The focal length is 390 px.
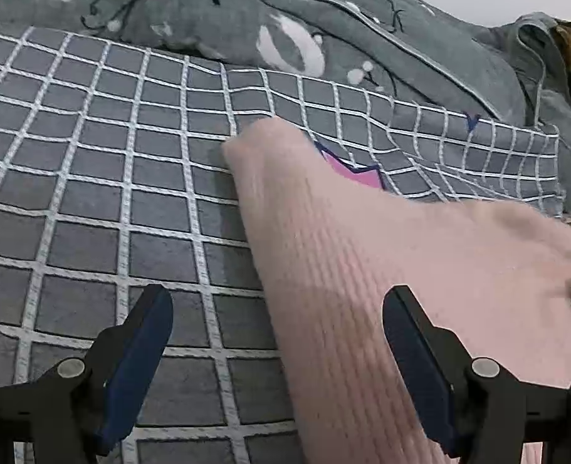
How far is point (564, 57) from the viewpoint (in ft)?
1.580

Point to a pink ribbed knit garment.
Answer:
(410, 258)

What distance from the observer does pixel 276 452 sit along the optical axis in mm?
143

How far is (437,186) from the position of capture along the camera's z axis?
398 mm

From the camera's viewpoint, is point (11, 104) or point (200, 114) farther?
point (200, 114)

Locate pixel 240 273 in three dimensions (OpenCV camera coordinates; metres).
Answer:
(-0.025, 0.024, 0.214)

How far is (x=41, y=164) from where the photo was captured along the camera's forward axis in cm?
20.7

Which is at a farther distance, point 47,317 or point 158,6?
point 158,6

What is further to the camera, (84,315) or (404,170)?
(404,170)

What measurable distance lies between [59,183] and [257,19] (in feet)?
0.965

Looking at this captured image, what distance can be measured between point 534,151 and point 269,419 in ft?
1.881

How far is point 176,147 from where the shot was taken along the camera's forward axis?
0.919 ft

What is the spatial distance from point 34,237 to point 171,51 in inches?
11.40

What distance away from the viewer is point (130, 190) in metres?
0.226

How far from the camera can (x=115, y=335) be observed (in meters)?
0.086

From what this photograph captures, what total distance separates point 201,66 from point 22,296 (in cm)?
31.0

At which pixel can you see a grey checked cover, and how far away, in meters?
(34, 196), 0.188 meters

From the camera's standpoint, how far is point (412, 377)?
9.5 centimetres

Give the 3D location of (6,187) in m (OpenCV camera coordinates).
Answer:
(-0.163, -0.022, 0.182)
